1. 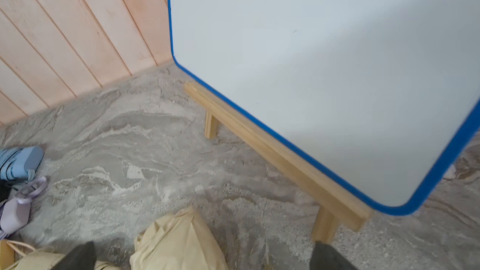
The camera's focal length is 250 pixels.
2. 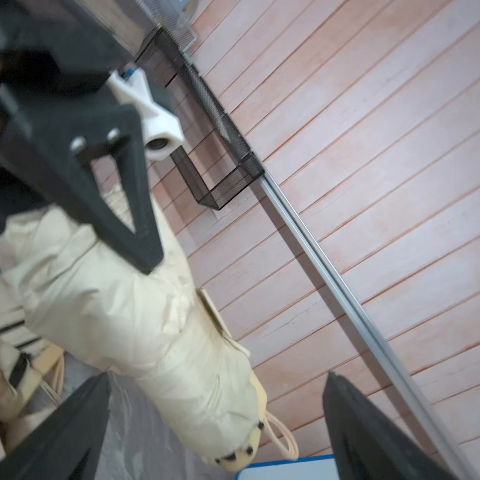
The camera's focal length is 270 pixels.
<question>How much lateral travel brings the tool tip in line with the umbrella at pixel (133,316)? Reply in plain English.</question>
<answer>That's 4.0 centimetres left.</answer>
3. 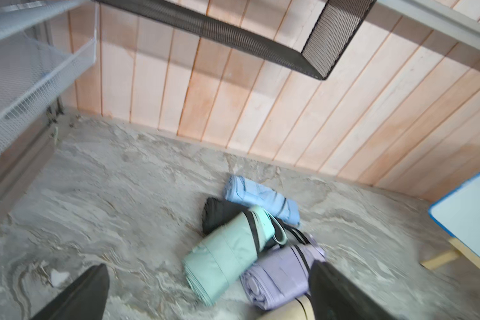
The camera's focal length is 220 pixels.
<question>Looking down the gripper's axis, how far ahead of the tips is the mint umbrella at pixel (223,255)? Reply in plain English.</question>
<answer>14.8 centimetres from the fingertips.</answer>
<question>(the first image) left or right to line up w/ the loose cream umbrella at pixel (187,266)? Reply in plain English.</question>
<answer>That's left.</answer>
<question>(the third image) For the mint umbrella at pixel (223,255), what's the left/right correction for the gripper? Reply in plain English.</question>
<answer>About 2.0 centimetres right.</answer>
